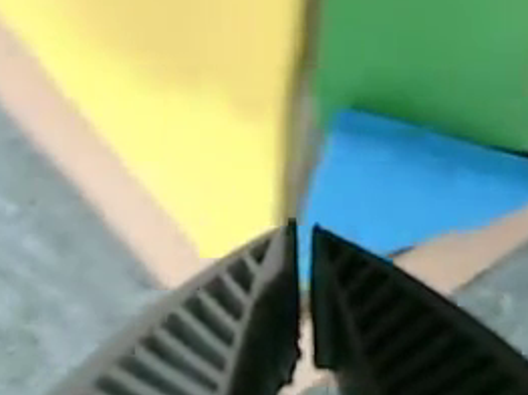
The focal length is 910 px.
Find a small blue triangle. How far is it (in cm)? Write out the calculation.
Pixel: (396, 184)
Opposite edges: (393, 119), (430, 239)
Apparent size = √((430 − 393)² + (239 − 119)²) = 126 px
Real size ≈ 2.0 cm
Depth = focal length × real size / apparent size = 910 × 2.0 / 126 = 14.4 cm
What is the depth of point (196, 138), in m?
0.149
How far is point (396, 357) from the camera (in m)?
0.101
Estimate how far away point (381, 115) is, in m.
0.145
